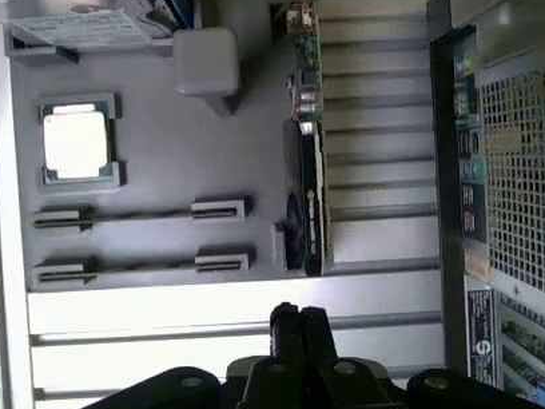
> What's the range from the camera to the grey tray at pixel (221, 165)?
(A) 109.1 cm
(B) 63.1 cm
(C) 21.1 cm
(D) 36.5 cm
(D)
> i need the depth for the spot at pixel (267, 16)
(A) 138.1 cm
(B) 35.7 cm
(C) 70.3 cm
(B)
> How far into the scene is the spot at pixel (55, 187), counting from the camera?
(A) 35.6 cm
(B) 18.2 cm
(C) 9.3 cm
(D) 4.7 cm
(A)
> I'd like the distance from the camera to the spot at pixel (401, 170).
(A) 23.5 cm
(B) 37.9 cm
(B)
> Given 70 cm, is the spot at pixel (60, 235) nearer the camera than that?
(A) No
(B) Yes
(B)
